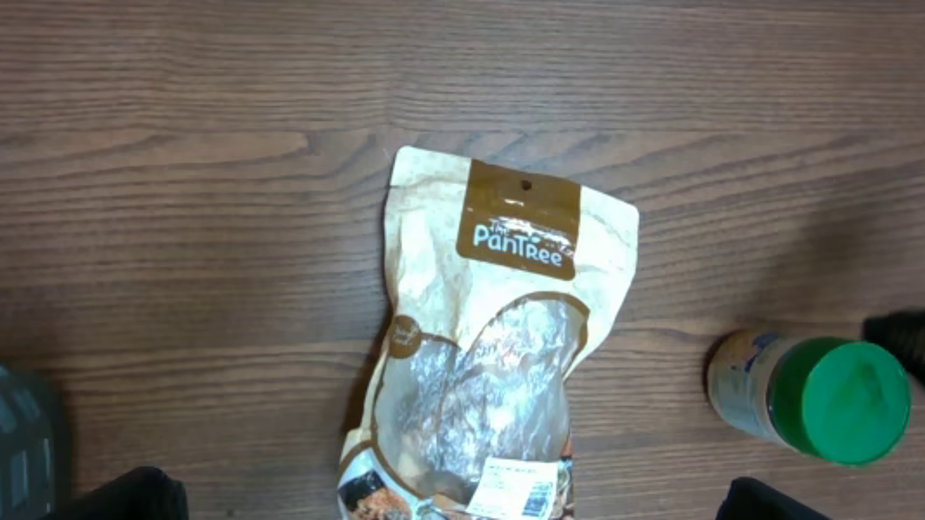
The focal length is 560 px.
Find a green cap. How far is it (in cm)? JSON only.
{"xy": [839, 385], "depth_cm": 28.5}
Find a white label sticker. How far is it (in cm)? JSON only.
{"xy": [517, 491], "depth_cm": 31.3}
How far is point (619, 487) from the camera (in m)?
0.363
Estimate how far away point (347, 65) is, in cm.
33.0
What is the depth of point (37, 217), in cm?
30.6
